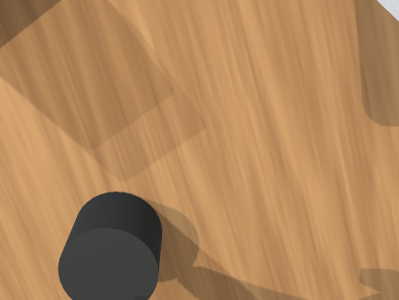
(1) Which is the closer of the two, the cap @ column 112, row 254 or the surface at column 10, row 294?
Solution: the cap @ column 112, row 254
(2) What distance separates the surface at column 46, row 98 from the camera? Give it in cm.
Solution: around 14.7 centimeters
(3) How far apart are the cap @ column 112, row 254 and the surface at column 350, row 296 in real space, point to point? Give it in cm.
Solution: around 7.7 centimeters
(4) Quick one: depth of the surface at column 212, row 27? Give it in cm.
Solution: around 14.2 centimeters
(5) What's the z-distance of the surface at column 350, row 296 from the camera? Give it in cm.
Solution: around 16.9 centimeters
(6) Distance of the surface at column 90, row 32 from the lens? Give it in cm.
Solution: around 14.2 centimeters
